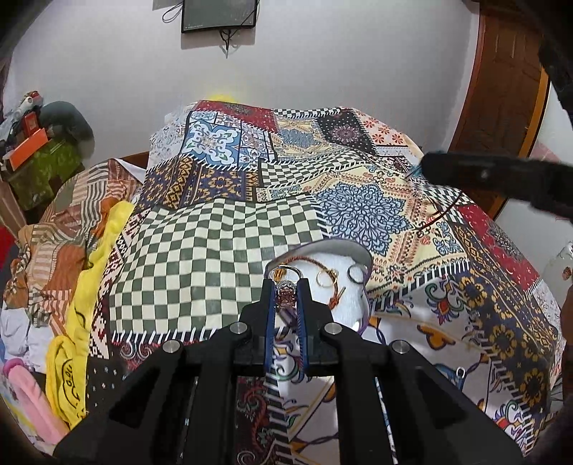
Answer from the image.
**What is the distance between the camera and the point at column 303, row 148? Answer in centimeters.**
Somewhere near 52.7 centimeters.

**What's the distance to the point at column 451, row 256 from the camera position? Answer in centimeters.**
Roughly 19.9 centimeters from the viewpoint.

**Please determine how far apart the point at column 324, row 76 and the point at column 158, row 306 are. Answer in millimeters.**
Straight line: 1444 millimeters.

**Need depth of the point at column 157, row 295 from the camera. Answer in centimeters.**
Looks like 18.5 centimeters.

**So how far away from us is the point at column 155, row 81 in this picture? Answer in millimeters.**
It's roughly 870 millimeters from the lens.

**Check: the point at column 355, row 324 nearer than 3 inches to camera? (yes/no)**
No

